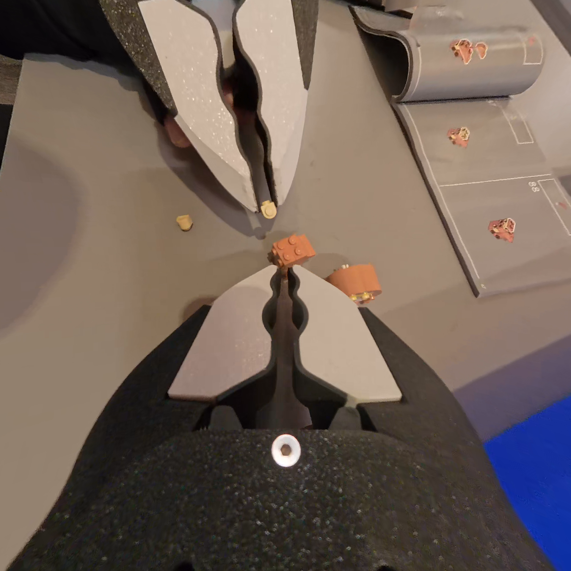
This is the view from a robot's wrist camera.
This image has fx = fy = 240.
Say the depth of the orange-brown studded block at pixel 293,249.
From the viewpoint of this photo, the orange-brown studded block at pixel 293,249 is 6.1 inches away.
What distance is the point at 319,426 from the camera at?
Seen from the camera, the point at 319,426 lies at a depth of 5.5 inches.
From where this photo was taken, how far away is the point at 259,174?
The depth of the point at 259,174 is 7.6 inches.
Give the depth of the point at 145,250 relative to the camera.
Measured from the camera, the point at 145,250 is 6.4 inches away.
